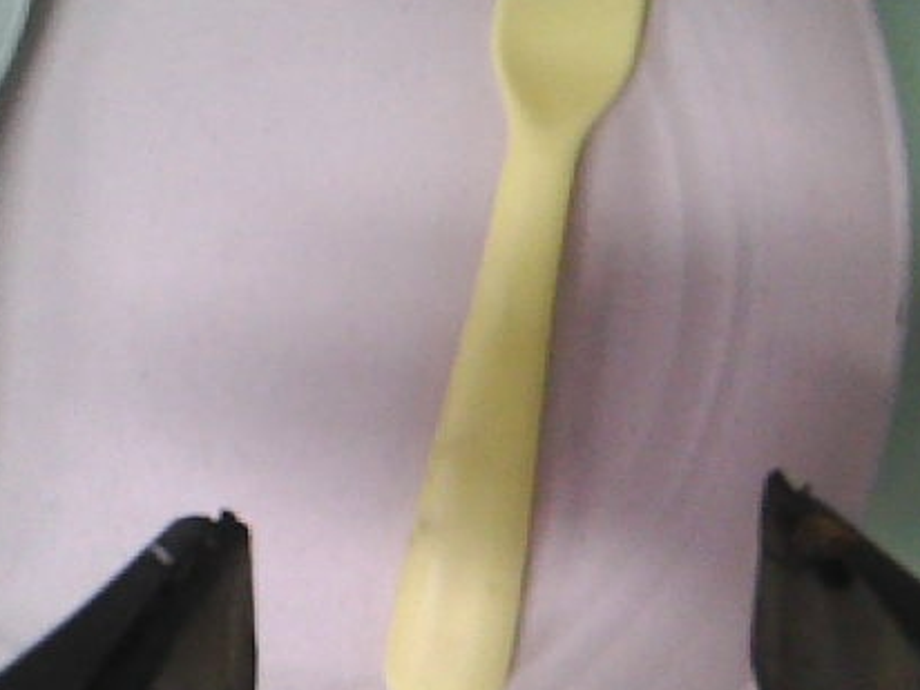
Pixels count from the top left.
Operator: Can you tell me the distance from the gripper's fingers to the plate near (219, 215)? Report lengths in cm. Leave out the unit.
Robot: 11.0
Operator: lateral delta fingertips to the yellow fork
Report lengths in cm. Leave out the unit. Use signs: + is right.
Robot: 1.3
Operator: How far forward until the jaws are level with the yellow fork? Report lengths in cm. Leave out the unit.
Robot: 10.1
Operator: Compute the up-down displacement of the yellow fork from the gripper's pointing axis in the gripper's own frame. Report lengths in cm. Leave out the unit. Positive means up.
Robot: 4.9
